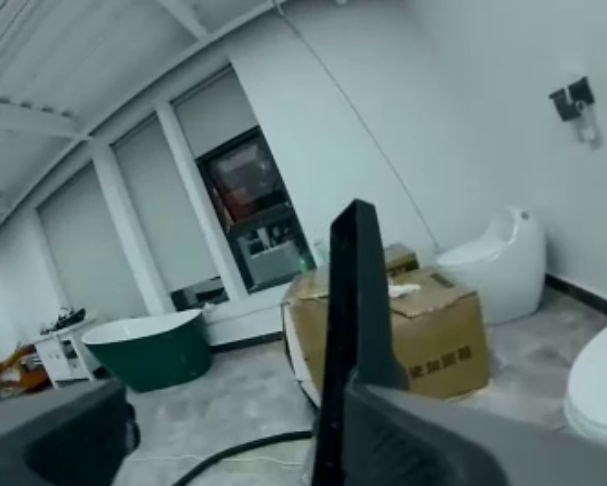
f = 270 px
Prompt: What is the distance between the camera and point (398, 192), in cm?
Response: Point (398, 192) sits about 207.7 cm away.

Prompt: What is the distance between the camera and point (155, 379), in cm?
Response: Point (155, 379) sits about 198.3 cm away.

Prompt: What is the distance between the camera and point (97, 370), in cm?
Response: Point (97, 370) sits about 239.9 cm away.

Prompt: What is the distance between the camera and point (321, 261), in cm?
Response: Point (321, 261) sits about 218.3 cm away.

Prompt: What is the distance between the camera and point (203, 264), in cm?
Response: Point (203, 264) sits about 252.1 cm away.

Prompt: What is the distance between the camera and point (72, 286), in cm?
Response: Point (72, 286) sits about 270.7 cm away.

